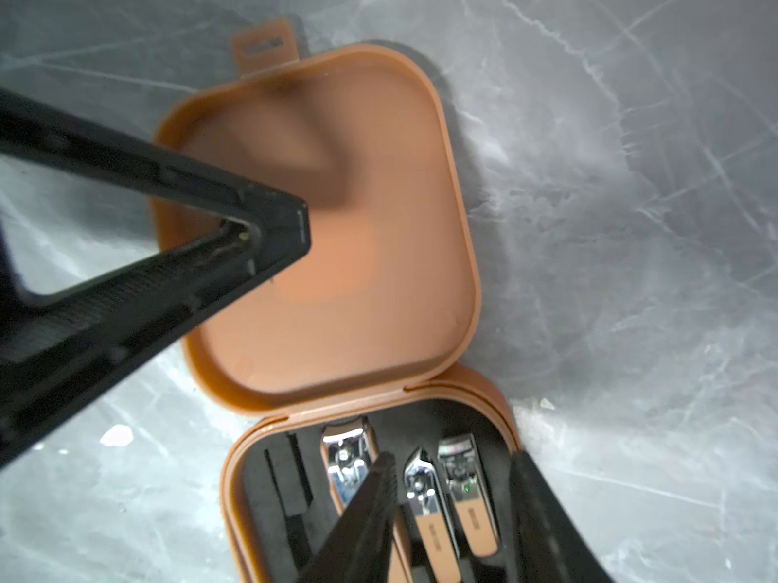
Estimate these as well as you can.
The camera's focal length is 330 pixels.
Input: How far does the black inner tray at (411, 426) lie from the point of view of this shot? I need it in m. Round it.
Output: I'd estimate 0.12 metres.
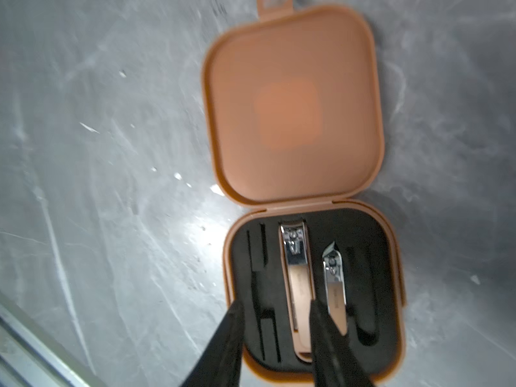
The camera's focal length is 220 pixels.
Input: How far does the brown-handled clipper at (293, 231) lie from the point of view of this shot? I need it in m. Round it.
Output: I'd estimate 0.14 metres.
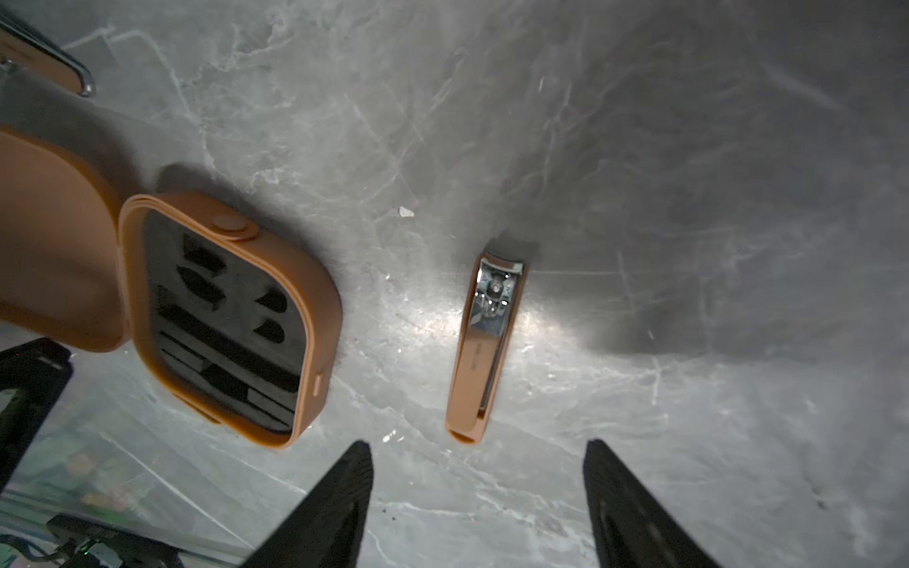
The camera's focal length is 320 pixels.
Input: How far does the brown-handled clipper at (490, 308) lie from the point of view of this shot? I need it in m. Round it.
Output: I'd estimate 0.13 metres.
